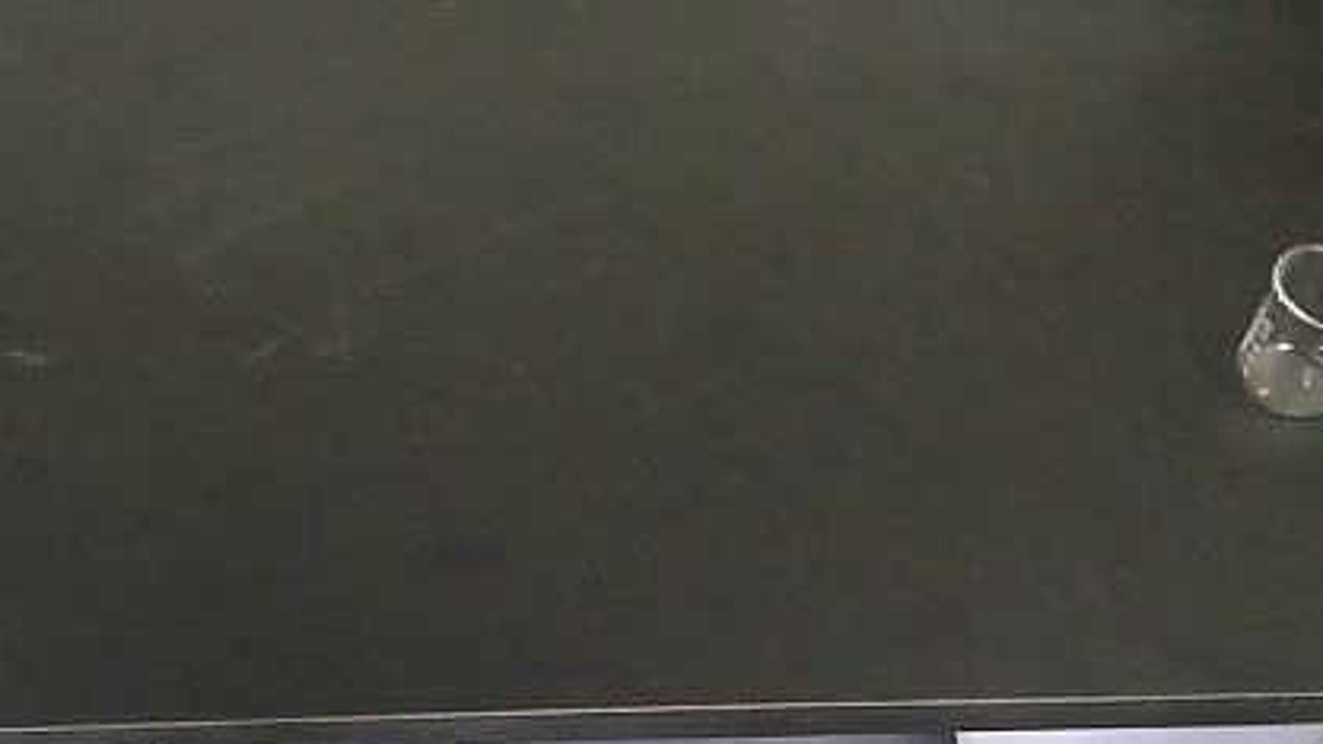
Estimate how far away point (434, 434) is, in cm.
64.4
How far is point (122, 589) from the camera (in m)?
0.597
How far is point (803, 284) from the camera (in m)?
0.698
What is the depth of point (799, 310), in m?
0.690
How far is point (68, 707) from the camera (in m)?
0.565
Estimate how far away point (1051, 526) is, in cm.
61.3
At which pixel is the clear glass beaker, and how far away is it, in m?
(1302, 351), 0.660 m
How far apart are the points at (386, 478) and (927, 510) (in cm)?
21.6
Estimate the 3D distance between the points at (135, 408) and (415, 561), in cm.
14.2
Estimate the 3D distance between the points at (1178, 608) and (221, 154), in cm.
47.4
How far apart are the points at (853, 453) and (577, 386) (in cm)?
11.9
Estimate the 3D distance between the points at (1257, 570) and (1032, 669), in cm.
10.3
